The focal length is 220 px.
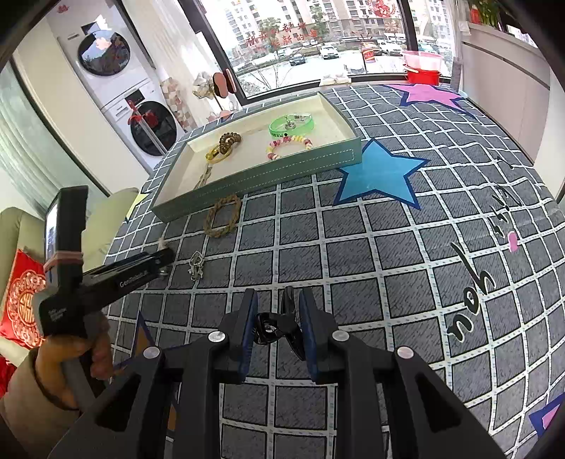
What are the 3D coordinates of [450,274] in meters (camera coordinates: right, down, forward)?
(0.137, 0.027, 0.130)

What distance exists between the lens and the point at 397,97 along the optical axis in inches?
12.20

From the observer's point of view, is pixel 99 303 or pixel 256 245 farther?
pixel 256 245

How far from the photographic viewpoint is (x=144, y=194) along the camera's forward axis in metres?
0.40

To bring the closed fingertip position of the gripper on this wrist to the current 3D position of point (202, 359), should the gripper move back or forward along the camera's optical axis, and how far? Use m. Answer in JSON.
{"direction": "back", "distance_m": 0.065}

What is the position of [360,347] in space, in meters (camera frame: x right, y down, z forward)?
(0.031, 0.040, 0.070)

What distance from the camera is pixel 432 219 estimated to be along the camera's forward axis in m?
0.16

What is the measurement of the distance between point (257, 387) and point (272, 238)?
135 mm

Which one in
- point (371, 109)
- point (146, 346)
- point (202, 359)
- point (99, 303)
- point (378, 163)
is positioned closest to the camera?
point (202, 359)

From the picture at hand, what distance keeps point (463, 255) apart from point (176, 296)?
0.910 ft

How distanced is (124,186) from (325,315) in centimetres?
119.2

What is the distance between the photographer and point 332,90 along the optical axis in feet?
1.31

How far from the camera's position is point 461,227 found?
14.5cm

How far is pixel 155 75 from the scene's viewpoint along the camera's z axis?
1.26 metres

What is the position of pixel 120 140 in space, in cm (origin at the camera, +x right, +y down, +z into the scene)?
(-85.0, -54.7, 85.7)

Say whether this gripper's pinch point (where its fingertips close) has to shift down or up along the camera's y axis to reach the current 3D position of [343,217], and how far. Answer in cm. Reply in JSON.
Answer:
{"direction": "up", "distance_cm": 5.9}

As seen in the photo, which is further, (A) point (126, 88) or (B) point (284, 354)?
(A) point (126, 88)

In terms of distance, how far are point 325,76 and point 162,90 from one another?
139.6cm

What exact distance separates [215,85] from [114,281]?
1804 mm

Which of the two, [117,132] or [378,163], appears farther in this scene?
[117,132]

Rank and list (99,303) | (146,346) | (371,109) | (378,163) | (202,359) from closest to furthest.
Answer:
(202,359)
(99,303)
(146,346)
(378,163)
(371,109)

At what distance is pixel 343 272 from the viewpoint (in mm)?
166

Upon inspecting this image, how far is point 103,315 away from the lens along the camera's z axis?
12.4 cm

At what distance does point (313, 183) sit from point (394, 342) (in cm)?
18.1

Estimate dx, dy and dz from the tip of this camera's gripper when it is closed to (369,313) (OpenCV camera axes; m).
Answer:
(0.066, 0.016, 0.012)

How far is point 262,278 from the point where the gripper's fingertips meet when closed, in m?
0.06

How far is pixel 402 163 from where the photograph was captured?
211 millimetres
